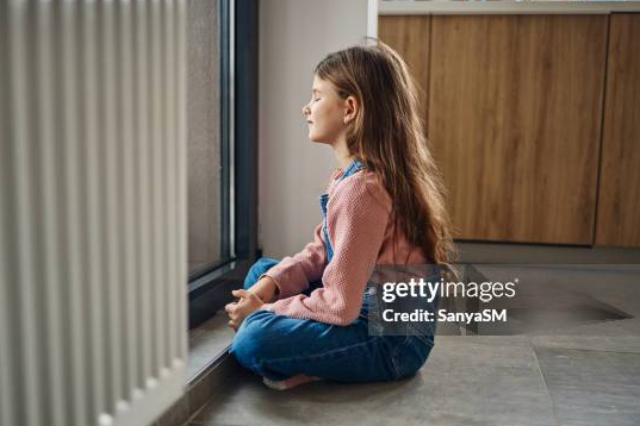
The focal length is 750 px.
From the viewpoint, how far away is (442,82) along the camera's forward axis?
243 cm

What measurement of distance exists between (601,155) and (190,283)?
4.86ft

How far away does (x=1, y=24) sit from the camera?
1.96 feet

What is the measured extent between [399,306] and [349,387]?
164mm

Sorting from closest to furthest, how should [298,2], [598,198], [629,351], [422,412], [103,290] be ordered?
[103,290], [422,412], [629,351], [298,2], [598,198]

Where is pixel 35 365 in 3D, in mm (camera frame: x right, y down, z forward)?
(-248, 134, 647)

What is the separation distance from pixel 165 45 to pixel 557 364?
3.13 feet

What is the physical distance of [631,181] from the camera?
7.83 ft

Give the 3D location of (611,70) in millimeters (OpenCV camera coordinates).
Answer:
(906, -442, 2349)

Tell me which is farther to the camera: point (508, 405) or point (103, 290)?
point (508, 405)

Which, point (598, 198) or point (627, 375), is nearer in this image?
point (627, 375)

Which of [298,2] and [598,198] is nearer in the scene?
[298,2]

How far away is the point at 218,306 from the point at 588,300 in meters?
0.98

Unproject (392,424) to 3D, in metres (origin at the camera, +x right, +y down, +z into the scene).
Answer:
(0.11, 0.32, 1.12)

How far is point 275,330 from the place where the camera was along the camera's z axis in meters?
1.24

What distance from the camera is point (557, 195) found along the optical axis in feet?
7.93

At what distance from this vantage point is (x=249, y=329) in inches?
49.5

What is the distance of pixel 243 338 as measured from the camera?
126 centimetres

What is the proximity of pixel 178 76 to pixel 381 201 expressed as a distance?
42 centimetres

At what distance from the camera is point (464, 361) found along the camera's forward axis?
1.44 metres

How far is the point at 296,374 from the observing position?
4.10 feet

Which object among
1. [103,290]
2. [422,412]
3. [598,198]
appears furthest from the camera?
[598,198]

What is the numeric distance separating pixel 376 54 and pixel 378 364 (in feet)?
1.75
